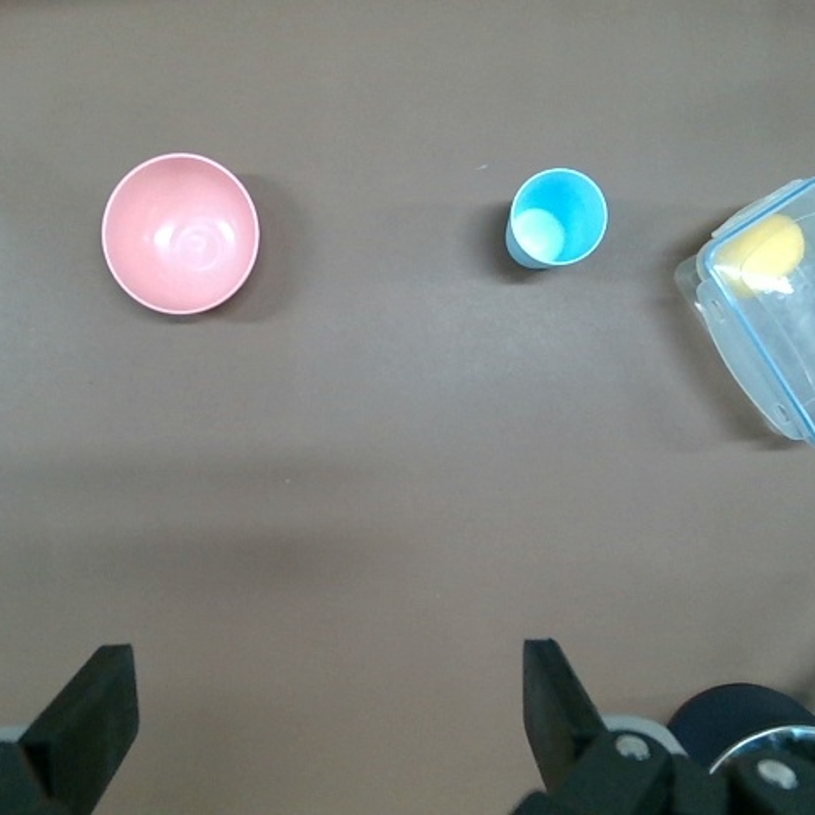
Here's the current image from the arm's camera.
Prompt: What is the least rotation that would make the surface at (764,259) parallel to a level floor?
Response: 9 degrees

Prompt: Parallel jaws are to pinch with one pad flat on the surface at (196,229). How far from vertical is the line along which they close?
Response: 8 degrees

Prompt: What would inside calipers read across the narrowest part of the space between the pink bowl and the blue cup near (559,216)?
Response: 8 inches

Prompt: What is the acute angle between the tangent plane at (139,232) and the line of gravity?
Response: 48 degrees

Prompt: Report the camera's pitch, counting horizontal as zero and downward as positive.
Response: 87 degrees

